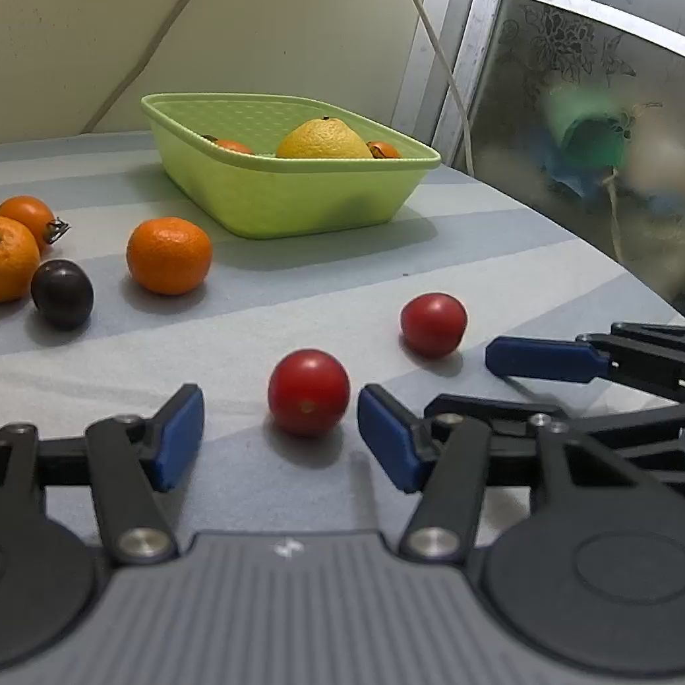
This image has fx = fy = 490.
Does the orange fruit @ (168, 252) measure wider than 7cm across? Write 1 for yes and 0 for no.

0

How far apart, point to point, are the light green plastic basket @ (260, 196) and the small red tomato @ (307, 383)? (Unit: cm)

13cm

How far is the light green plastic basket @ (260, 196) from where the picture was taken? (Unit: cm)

26cm

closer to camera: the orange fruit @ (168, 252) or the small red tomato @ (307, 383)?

the small red tomato

